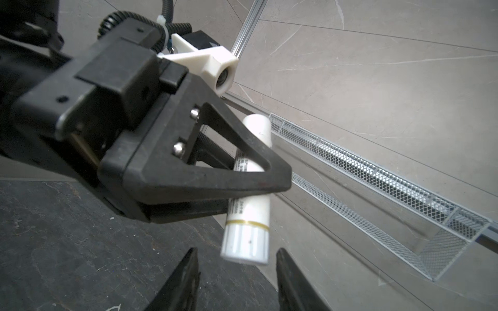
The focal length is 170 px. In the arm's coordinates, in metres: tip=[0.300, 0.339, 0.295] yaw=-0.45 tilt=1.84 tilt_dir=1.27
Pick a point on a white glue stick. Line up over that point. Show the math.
White glue stick: at (246, 235)
Going straight down, the gripper lands at: (236, 255)
Gap right in the image ≈ -0.002 m
Gap up in the image ≈ -0.004 m
Image right, in the arm's axes = (cos(yaw), sin(yaw)) = (cos(-0.45), sin(-0.45)) = (0.900, -0.435)
Image up, in the arm's axes = (-sin(yaw), cos(yaw)) = (0.435, 0.900)
Move = gap right * image right + gap up * image up = -0.002 * (0.900, -0.435) + (-0.004) * (0.435, 0.900) = (-0.004, -0.003) m
Target = tip + move = (0.300, 0.339) + (-0.004, -0.003) = (0.296, 0.336) m
Distance to move = sqrt((-0.004)^2 + (-0.003)^2) = 0.005 m
Lined up before the move (within 0.02 m)? 0.005 < 0.02, so yes
